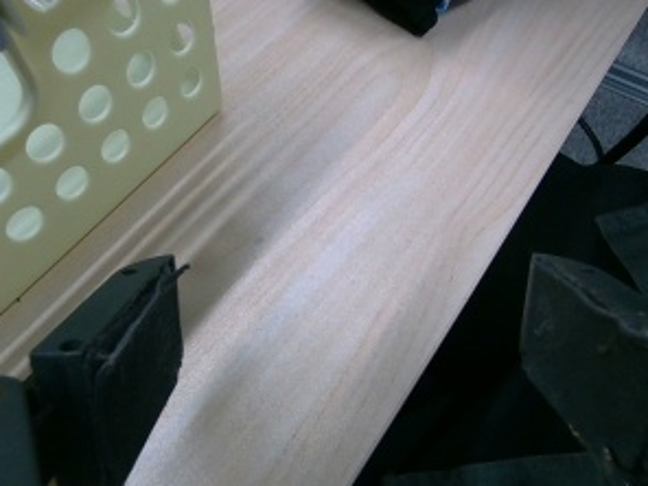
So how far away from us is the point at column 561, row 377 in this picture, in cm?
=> 8.3
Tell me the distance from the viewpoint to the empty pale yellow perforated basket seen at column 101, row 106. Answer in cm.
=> 11.5
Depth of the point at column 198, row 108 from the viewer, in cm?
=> 15.2
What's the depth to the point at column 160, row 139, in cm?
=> 14.3
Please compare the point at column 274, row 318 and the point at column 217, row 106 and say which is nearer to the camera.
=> point at column 274, row 318
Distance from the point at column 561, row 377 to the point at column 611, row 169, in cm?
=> 23.8
